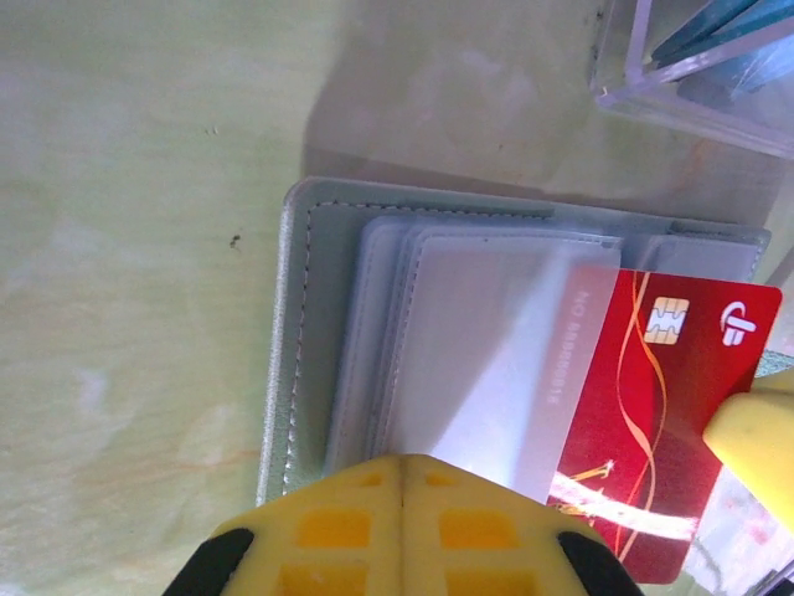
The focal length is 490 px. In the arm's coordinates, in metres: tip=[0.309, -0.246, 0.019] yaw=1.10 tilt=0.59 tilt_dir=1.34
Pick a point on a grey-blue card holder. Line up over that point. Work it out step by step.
Grey-blue card holder: at (310, 311)
Spot straight below the gripper: (402, 450)
Error right in the image ~ -0.015 m
Error up in the image ~ 0.031 m
Image right, in the arm's axes = (cos(yaw), sin(yaw)) = (cos(1.10), sin(1.10)) = (0.454, 0.891)
Image up, in the arm's axes = (-sin(yaw), cos(yaw)) = (-0.891, 0.454)
Move = error right * image right + error up * image up = -0.015 * (0.454, 0.891) + 0.031 * (-0.891, 0.454) = (-0.034, 0.001) m
Goal = tip + move = (0.309, -0.246) + (-0.034, 0.001) = (0.275, -0.245) m
Distance to move = sqrt((-0.034)**2 + 0.001**2) = 0.034 m
Lined up before moving (within 0.02 m)? 0.034 >= 0.02, so no
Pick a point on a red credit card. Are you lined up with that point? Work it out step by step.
Red credit card: at (658, 410)
Spot straight below the gripper: (402, 450)
Error right in the image ~ 0.064 m
Error up in the image ~ -0.005 m (measured in the arm's xy plane; from this camera angle, the point appears above the landing spot)
Image right, in the arm's axes = (cos(yaw), sin(yaw)) = (cos(1.10), sin(1.10)) = (0.454, 0.891)
Image up, in the arm's axes = (-sin(yaw), cos(yaw)) = (-0.891, 0.454)
Move = error right * image right + error up * image up = 0.064 * (0.454, 0.891) + (-0.005) * (-0.891, 0.454) = (0.034, 0.055) m
Goal = tip + move = (0.309, -0.246) + (0.034, 0.055) = (0.343, -0.191) m
Distance to move = sqrt(0.034**2 + 0.055**2) = 0.065 m
Lined up (within 0.02 m)? 0.065 >= 0.02, so no
